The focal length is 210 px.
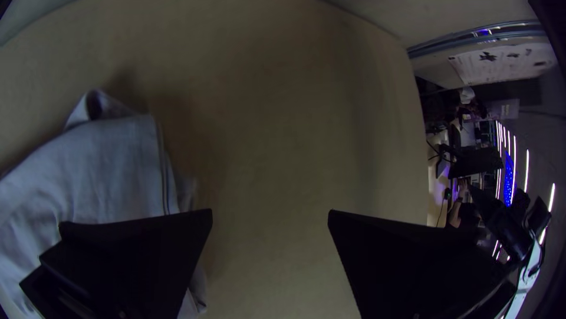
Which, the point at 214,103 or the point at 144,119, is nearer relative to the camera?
the point at 144,119

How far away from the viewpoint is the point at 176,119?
18.0 centimetres

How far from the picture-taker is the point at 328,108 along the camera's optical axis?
0.274m

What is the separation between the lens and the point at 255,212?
0.221 meters

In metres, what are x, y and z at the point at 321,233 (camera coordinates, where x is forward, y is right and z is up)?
(0.267, 0.071, -0.099)

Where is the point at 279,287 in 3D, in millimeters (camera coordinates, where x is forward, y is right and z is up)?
(235, 13, -168)

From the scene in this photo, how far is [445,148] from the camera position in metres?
0.901

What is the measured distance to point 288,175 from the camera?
0.791 feet

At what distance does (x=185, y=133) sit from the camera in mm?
185

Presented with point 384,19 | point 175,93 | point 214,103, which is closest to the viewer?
point 175,93

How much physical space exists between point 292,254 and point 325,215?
7.1 cm

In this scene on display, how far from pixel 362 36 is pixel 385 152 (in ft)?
0.799

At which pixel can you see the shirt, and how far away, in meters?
(105,171), 0.135 meters

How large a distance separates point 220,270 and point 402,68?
1.956 ft

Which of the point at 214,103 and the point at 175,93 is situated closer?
the point at 175,93

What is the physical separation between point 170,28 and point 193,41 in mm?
34

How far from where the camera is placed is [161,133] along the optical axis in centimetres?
17.2

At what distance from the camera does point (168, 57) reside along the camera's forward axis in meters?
0.173
